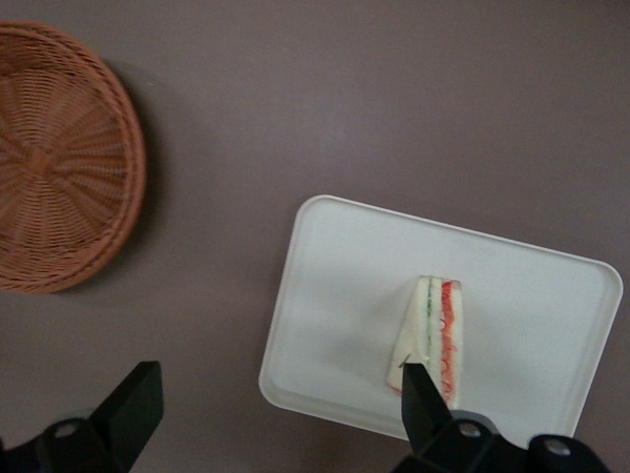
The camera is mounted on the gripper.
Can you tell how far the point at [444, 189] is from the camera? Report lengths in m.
0.465 m
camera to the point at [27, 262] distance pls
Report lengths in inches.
19.0 in
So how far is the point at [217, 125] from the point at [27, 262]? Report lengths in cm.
28.0 cm
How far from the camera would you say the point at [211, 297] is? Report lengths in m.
0.498 m
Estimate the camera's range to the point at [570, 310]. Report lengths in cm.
46.7 cm
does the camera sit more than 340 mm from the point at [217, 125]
Yes
